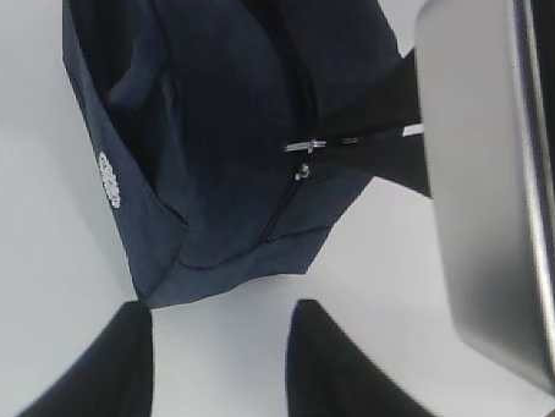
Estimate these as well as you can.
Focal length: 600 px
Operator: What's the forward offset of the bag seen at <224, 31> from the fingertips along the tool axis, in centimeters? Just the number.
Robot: 15.6
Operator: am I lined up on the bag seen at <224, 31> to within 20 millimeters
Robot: No.
